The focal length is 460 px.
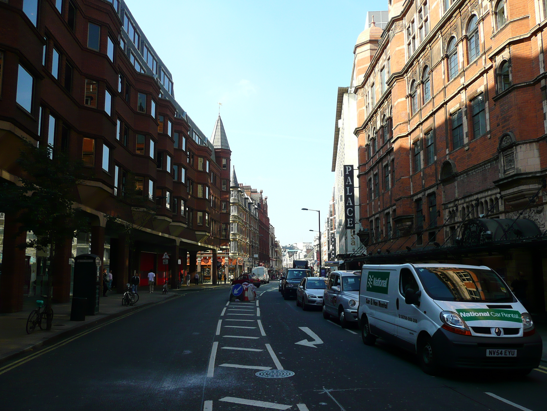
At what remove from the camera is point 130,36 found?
39.0m

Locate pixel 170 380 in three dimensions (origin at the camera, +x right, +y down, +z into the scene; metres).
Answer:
(-1.71, 2.92, 7.64)

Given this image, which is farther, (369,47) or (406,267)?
(369,47)

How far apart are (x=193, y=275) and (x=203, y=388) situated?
5235 cm

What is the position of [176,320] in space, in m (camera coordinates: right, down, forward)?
(-3.55, 4.22, 16.78)

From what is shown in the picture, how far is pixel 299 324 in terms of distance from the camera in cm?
1556

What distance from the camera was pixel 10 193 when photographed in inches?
523

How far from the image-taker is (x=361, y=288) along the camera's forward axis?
485 inches

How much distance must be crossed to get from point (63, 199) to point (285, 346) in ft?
27.2

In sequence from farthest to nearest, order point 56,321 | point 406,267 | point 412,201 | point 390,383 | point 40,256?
1. point 412,201
2. point 40,256
3. point 56,321
4. point 406,267
5. point 390,383

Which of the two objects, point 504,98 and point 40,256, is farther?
point 40,256

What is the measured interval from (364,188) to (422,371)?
36052mm

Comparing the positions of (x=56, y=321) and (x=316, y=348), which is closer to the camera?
(x=316, y=348)

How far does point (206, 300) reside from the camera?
90.4 ft

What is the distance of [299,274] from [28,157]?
20947 millimetres

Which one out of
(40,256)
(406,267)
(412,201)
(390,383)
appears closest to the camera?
(390,383)

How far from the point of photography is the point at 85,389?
7.14 meters

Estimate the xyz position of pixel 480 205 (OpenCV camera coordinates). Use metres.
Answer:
(9.53, -0.02, 20.84)

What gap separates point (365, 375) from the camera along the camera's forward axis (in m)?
7.94

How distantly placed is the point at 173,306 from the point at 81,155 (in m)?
9.20

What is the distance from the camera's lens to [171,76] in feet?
175

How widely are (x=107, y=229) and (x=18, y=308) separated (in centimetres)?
1231

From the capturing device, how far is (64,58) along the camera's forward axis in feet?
72.8
